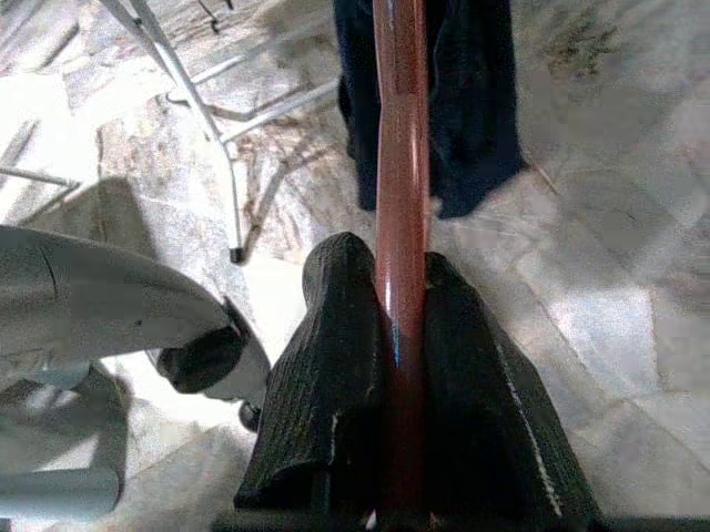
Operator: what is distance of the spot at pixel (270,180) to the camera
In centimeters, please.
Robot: around 100.2 centimeters
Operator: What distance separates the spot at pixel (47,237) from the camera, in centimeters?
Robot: around 28.3 centimeters
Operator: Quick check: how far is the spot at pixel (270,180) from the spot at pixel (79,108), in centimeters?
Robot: around 73.9 centimeters
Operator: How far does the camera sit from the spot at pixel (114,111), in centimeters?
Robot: around 126.0 centimeters
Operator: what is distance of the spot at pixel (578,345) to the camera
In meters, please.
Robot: around 0.716 meters
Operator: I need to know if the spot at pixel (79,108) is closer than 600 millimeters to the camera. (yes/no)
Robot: no
